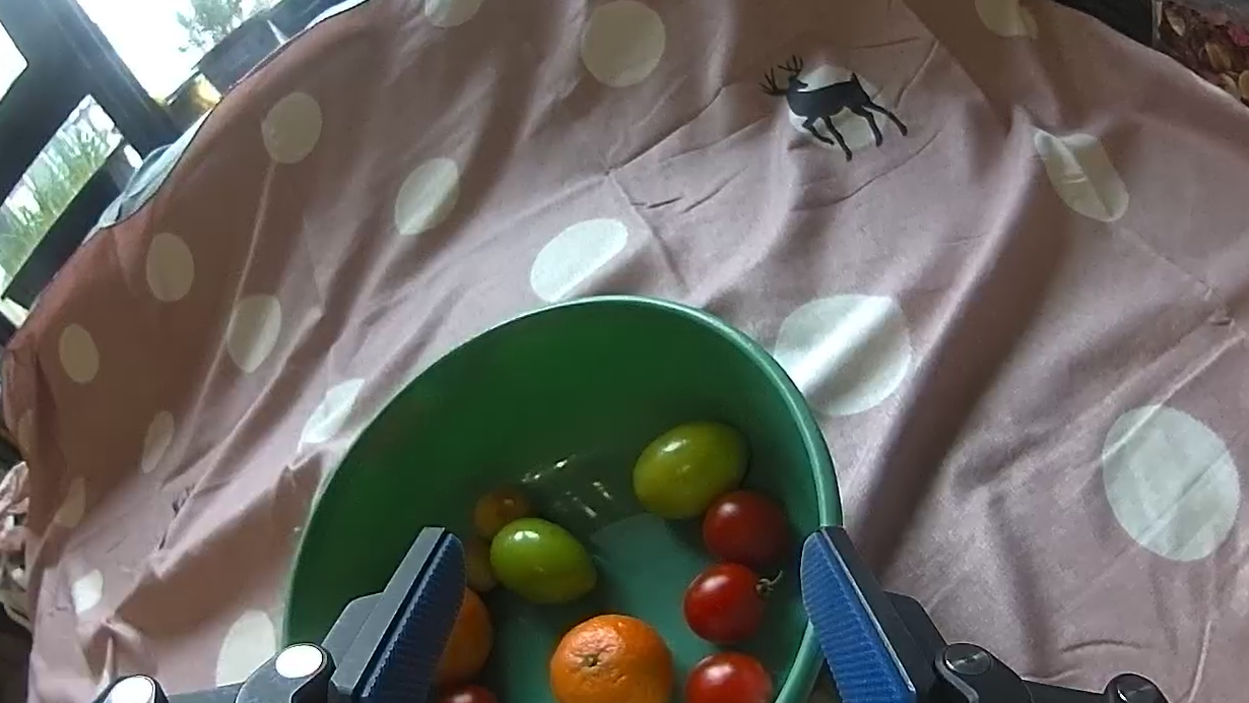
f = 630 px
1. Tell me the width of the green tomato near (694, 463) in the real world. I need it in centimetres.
3.1
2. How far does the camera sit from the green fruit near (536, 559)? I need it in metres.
0.234
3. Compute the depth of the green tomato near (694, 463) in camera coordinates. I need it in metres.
0.229
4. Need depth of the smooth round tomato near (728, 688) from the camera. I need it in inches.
7.2
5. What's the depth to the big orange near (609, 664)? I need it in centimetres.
18.8
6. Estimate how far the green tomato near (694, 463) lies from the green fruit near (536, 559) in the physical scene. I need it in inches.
2.8
